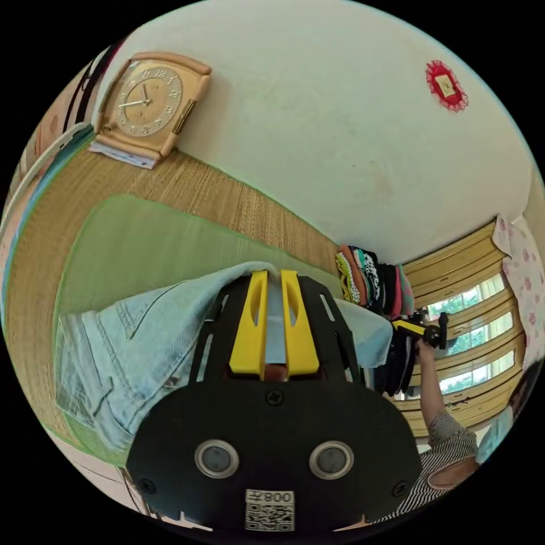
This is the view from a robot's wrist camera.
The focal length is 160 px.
* **pixel (257, 238) camera range:** 520 mm
* **pixel (271, 240) camera range:** 560 mm
* **pixel (252, 174) camera range:** 540 mm
* **pixel (264, 231) camera range:** 551 mm
* **pixel (310, 211) camera range:** 715 mm
* **pixel (354, 169) camera range:** 499 mm
